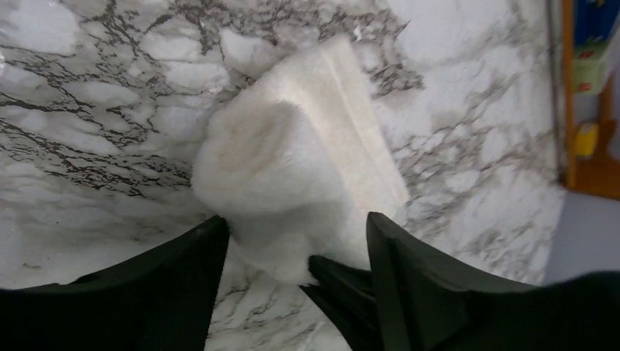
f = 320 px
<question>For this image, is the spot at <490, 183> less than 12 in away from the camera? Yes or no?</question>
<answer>no</answer>
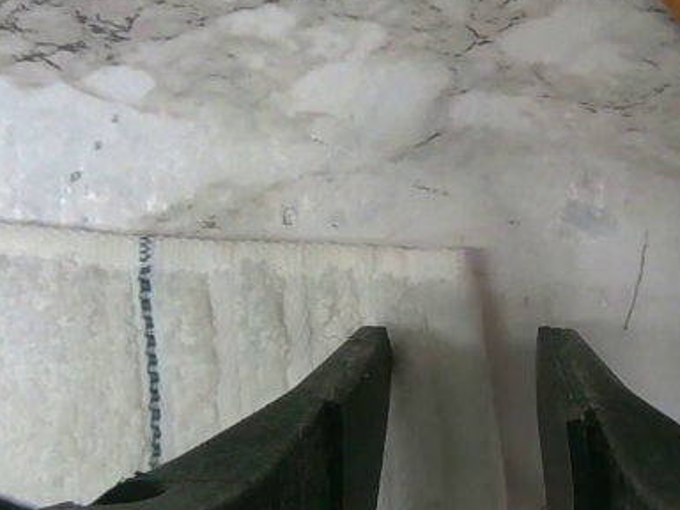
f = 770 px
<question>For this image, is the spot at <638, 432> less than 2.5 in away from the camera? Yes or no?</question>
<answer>no</answer>
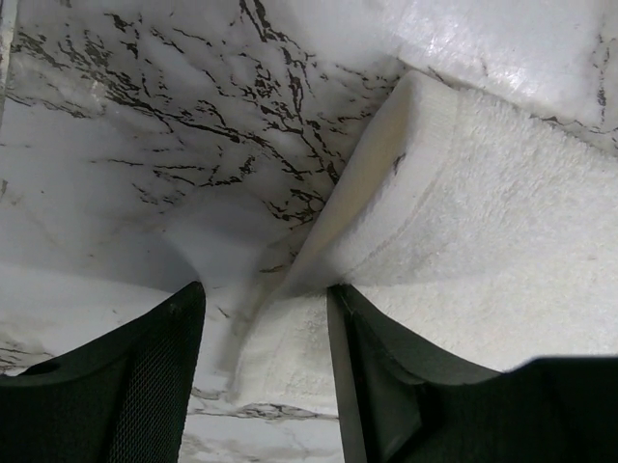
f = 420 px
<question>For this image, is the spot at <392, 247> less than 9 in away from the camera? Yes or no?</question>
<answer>yes</answer>
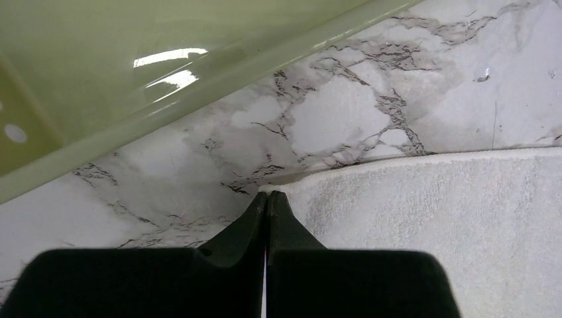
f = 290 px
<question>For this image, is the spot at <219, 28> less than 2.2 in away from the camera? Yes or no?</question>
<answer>no</answer>
